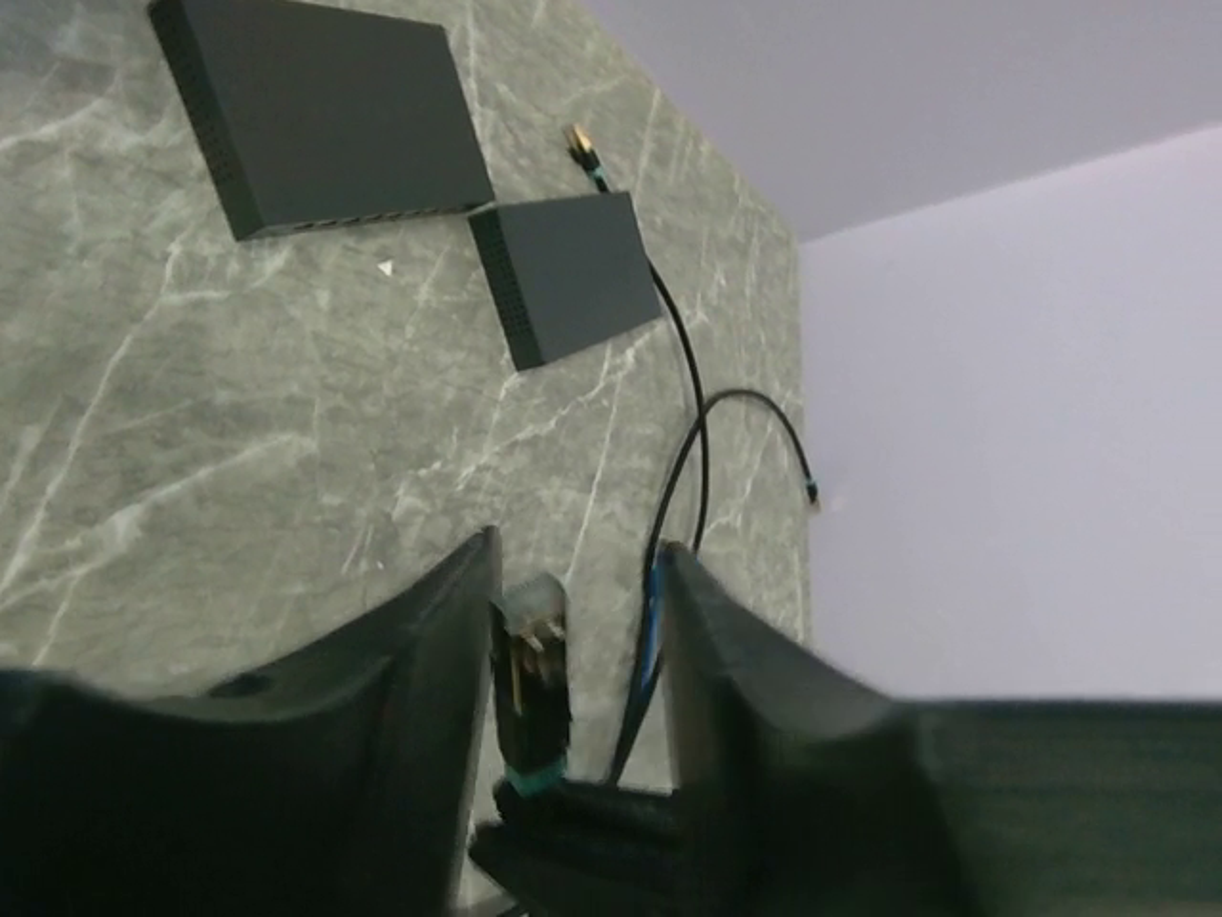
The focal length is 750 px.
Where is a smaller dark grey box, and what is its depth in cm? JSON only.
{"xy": [566, 266], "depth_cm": 49.2}
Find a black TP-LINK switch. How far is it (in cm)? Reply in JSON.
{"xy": [329, 115], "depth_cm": 35.3}
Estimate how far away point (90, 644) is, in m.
0.272
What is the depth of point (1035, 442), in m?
0.764
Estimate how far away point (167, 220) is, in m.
0.310
